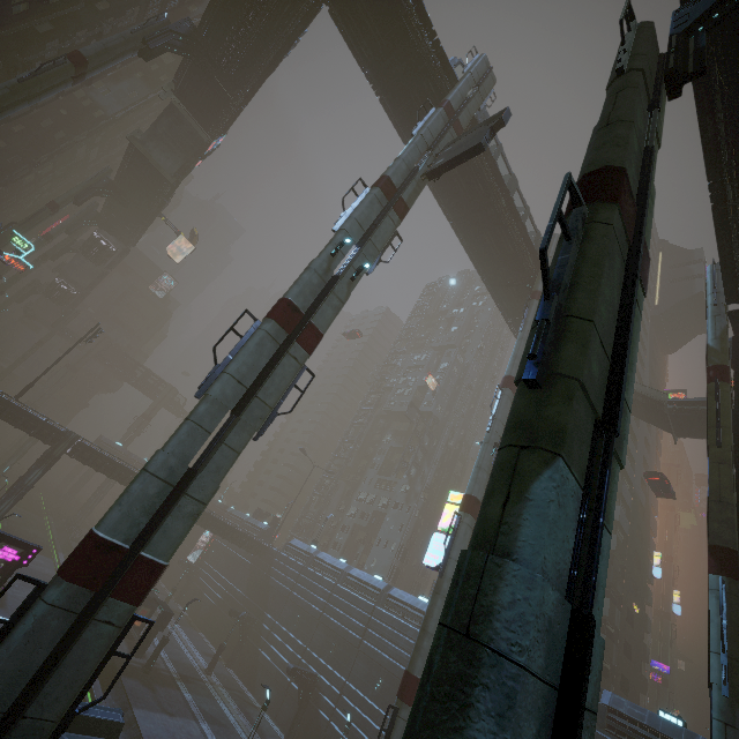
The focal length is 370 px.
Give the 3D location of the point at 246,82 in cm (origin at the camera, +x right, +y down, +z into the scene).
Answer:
(-1049, -2447, 3152)

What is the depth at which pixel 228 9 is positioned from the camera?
27.7 metres

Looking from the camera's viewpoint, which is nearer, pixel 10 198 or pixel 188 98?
pixel 188 98

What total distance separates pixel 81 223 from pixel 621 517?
3046 inches

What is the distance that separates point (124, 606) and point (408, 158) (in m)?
21.4

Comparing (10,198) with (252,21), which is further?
(10,198)

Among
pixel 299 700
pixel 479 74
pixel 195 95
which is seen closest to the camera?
pixel 479 74

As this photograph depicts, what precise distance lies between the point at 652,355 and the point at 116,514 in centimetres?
6832

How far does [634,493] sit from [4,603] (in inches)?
2431

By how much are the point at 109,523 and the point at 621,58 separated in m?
16.8

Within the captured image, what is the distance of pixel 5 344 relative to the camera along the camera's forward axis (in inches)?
3063

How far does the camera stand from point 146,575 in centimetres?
1002

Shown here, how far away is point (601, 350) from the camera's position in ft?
14.9

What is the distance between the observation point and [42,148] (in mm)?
43375

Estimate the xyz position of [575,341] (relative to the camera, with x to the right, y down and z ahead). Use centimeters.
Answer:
(239, -33, 428)

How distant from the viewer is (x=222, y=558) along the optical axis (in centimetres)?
5400

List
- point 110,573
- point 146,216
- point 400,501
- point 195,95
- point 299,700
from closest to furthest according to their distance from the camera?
point 110,573 < point 299,700 < point 195,95 < point 146,216 < point 400,501

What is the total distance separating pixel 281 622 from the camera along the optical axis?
4000 centimetres

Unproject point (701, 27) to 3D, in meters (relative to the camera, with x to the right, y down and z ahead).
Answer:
(8.49, -8.76, 9.45)

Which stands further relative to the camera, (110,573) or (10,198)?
(10,198)

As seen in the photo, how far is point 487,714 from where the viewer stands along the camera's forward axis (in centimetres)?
257

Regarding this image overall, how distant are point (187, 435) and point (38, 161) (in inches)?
2091

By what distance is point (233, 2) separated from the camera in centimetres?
2716
